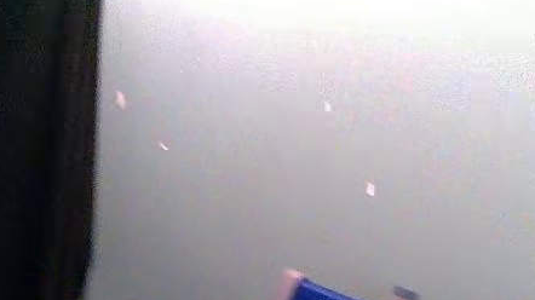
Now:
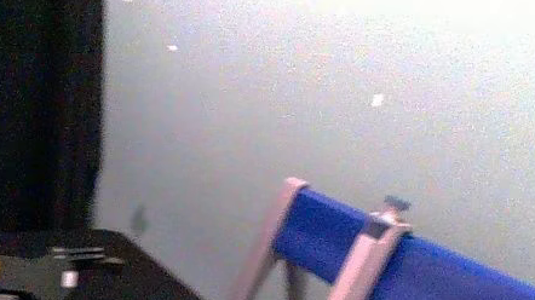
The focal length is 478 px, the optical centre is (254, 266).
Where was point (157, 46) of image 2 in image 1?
[149, 148]
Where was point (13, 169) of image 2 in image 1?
[2, 271]
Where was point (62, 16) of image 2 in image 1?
[56, 124]
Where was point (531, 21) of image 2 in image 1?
[517, 111]
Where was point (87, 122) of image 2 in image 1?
[79, 222]
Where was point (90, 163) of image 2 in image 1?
[80, 262]
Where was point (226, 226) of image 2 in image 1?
out of view
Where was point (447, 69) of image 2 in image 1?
[438, 159]
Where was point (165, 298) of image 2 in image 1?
out of view
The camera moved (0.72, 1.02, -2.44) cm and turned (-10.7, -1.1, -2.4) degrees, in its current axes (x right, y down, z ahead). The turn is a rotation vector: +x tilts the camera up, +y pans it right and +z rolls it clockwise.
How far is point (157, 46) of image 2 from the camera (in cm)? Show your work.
Same point in image 1: (149, 148)
Lens distortion: small
With the camera's turn undone = (149, 148) rotated by (10.7, 1.1, 2.4) degrees = (159, 44)
Parallax in x = 159 - 157 = 2 px, too small to triangulate
Depth ≈ 83.6 cm
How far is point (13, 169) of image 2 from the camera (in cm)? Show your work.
Same point in image 1: (2, 271)
Lens distortion: small
With the camera's turn undone = (2, 271) rotated by (10.7, 1.1, 2.4) degrees = (11, 171)
Parallax in x = 11 - 13 = -2 px, too small to triangulate
Depth ≈ 100.3 cm
